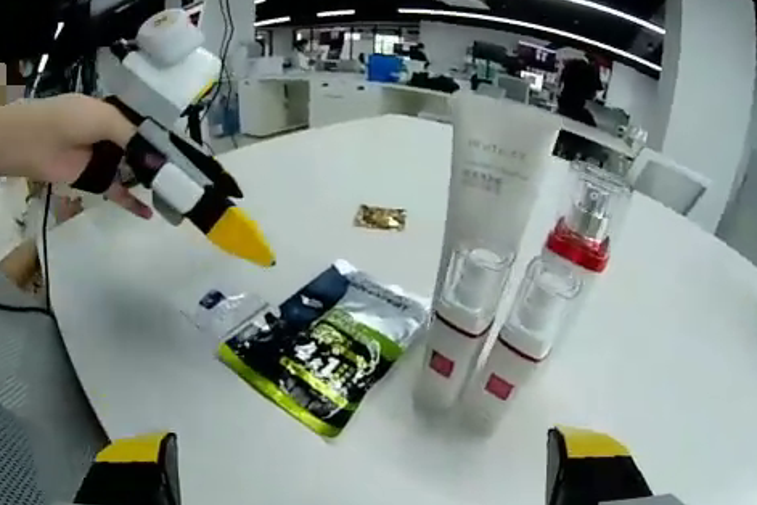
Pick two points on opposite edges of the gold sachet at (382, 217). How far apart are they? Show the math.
True size ≈ 6.6 cm
Opposite edges: (356, 215), (405, 220)
Size in the image = sqrt((405 - 356)^2 + (220 - 215)^2) = 49 px
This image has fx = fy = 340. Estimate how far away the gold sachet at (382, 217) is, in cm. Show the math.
Depth = focal length * true size / size in the image = 340 * 6.6 / 49 = 45.8 cm
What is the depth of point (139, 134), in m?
0.17
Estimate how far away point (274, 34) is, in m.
4.39
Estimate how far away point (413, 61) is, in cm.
255.0
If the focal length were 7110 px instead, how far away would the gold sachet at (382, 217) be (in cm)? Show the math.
Depth = focal length * true size / size in the image = 7110 * 6.6 / 49 = 957.7 cm
